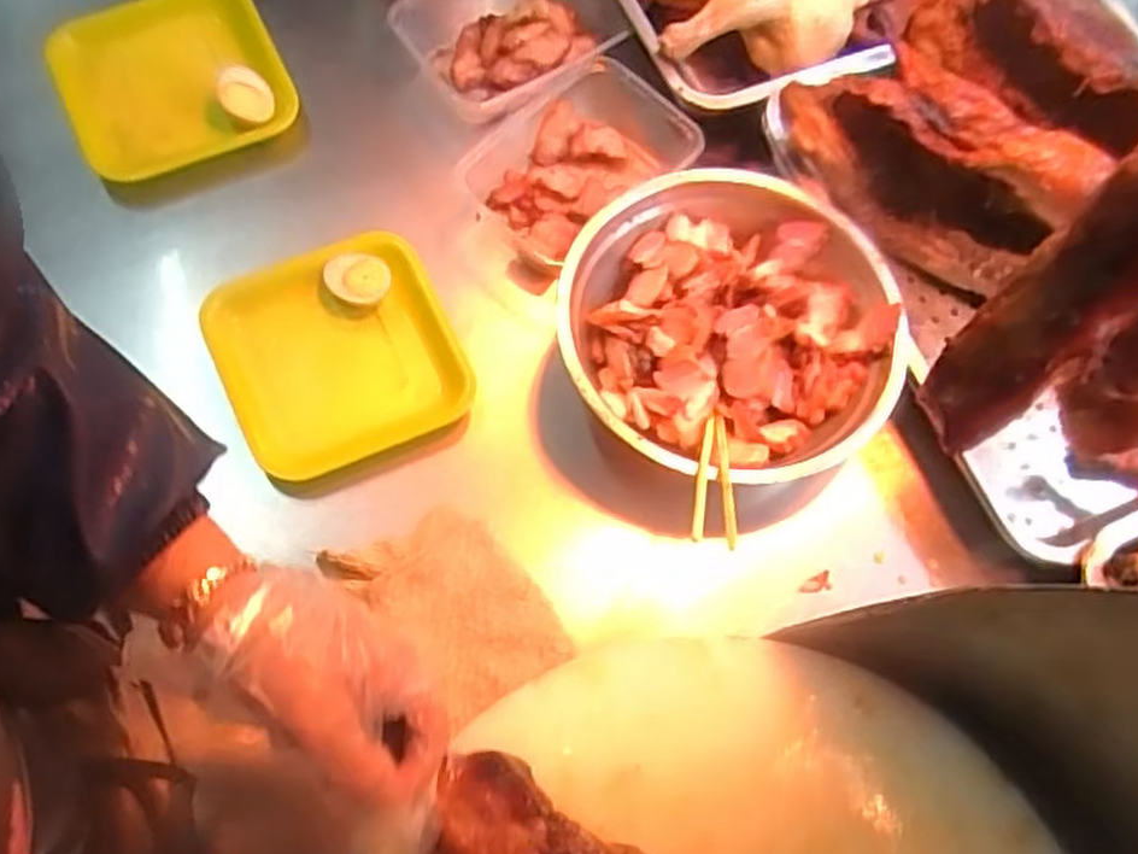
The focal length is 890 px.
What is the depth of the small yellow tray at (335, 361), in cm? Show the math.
Opposite edges: (228, 401), (445, 314)
True size ~ 15.9 cm
Apparent size = sqrt((445 - 228)**2 + (401 - 314)**2) = 234 px
Distance from the camera = focal length * true size / apparent size = 890 * 15.9 / 234 = 60.5 cm
